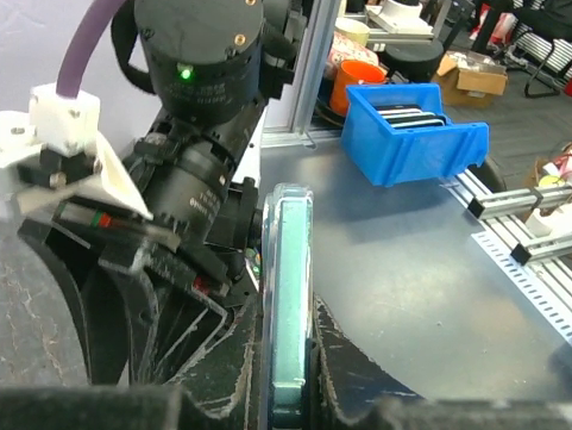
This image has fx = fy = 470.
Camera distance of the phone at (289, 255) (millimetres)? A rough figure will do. 110
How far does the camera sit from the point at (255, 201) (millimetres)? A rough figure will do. 497
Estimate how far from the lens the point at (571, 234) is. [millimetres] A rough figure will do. 771
